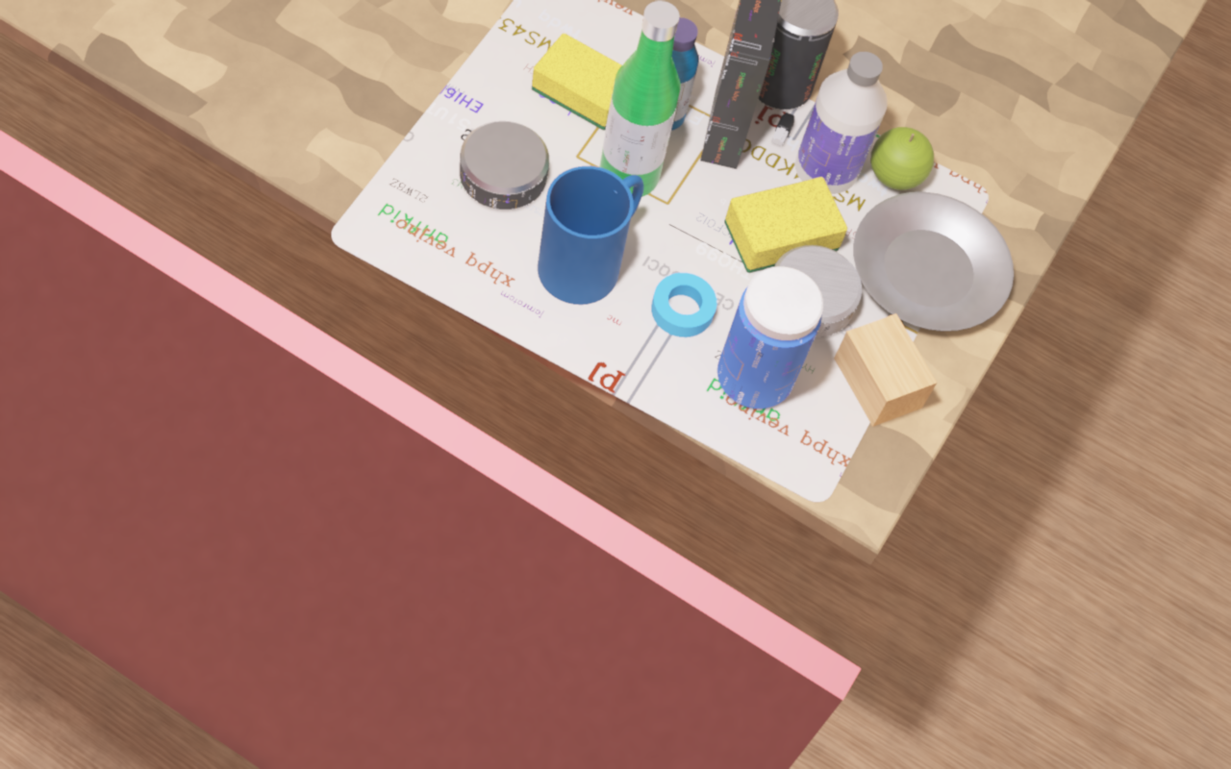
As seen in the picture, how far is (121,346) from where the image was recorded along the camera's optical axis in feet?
3.375

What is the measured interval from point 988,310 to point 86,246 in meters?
0.893

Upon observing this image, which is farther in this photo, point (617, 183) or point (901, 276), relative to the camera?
point (901, 276)

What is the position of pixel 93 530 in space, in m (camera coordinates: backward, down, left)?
(-1.449, 0.130, 0.465)

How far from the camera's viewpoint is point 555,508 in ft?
2.803

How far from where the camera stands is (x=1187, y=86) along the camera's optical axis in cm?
255.0

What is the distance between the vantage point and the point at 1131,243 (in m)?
2.393

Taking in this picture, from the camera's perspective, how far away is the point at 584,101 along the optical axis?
158.6cm

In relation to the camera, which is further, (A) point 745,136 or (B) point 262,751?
(B) point 262,751

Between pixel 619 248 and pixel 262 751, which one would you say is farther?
pixel 262 751

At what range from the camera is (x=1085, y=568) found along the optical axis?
2134 mm

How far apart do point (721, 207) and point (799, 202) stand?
80 mm

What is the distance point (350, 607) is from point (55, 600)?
2.489ft

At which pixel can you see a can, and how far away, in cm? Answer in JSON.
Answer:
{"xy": [504, 165], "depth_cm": 153.1}

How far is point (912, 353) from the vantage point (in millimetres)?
1466

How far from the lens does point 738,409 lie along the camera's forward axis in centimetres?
147.6

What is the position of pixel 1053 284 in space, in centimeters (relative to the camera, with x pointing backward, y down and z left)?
(-234.3, -14.5, -63.1)

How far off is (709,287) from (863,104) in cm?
21.9
